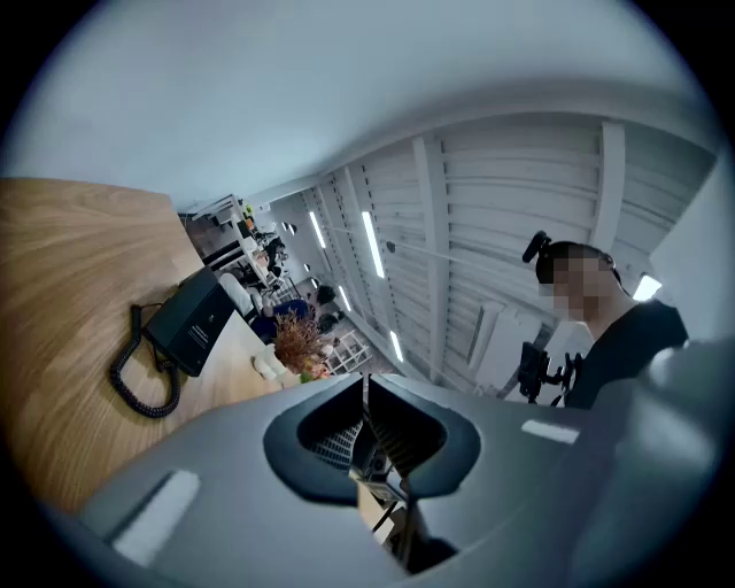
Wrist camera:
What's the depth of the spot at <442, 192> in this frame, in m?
About 1.799 m.
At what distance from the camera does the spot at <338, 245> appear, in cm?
About 442.5 cm.
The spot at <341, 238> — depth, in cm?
About 438.4 cm.
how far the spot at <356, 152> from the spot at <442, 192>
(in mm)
About 1369 mm.
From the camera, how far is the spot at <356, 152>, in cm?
About 209.8 cm.
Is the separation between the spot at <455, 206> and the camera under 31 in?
No.
